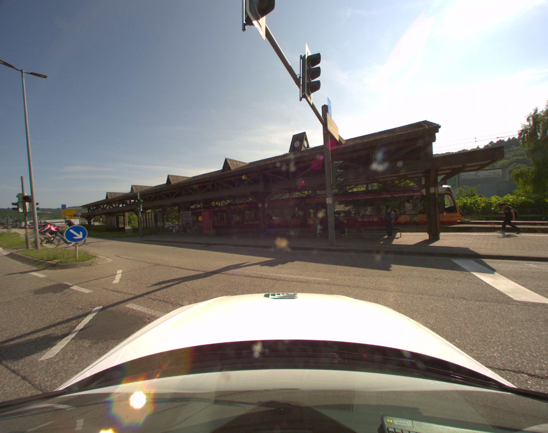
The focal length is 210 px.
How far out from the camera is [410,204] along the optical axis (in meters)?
16.8

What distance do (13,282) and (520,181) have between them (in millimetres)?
39925

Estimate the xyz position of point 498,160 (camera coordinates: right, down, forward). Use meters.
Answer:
(8.06, -1.98, 7.50)

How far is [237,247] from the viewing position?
403 inches

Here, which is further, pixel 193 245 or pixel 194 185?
pixel 194 185

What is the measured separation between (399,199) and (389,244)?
32.9 feet

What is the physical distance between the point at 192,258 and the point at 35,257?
6.81 metres

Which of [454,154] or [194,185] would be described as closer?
[454,154]

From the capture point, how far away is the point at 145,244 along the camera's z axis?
1320cm

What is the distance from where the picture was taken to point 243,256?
8062mm

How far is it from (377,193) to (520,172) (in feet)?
63.6

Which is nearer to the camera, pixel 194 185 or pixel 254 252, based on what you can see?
pixel 254 252

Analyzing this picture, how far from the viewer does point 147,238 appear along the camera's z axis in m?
17.3

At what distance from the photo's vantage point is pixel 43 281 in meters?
5.52

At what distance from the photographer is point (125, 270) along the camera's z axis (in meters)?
6.34

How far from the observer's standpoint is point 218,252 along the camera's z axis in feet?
30.3

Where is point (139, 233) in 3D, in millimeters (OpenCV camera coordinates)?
(-14110, 1788, 20849)

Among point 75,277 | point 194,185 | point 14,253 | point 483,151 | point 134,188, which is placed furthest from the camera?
point 134,188

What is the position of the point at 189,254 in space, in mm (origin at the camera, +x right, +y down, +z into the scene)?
(-3880, 1698, 8967)

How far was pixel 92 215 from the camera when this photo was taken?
1292 inches

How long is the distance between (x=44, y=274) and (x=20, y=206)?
9.99m

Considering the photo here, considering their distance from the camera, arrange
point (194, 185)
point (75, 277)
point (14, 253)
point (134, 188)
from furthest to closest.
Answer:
point (134, 188) > point (194, 185) > point (14, 253) > point (75, 277)

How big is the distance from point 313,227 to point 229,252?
12432mm
